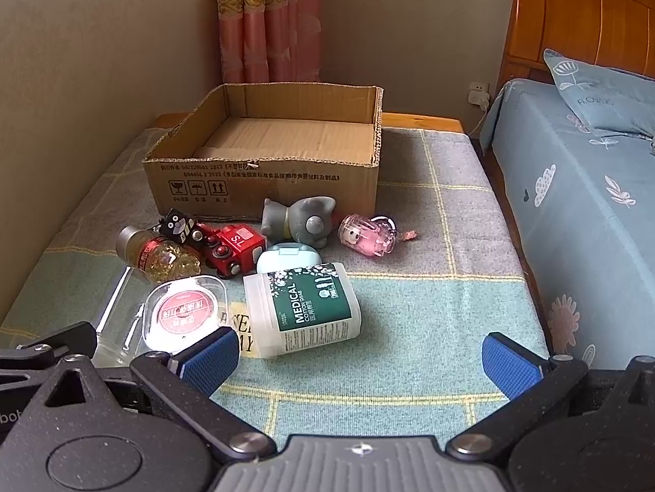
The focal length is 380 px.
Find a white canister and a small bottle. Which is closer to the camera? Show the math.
White canister: at (297, 308), depth ≈ 27.5 cm
Small bottle: at (155, 255), depth ≈ 30.7 cm
Depths: 27.5 < 30.7
Answer: white canister
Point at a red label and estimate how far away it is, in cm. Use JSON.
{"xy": [184, 313], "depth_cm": 26.6}
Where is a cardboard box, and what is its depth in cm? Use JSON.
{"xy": [285, 143], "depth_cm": 51.0}
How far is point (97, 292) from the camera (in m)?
0.316
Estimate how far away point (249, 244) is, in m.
0.340
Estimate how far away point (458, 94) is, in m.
1.505
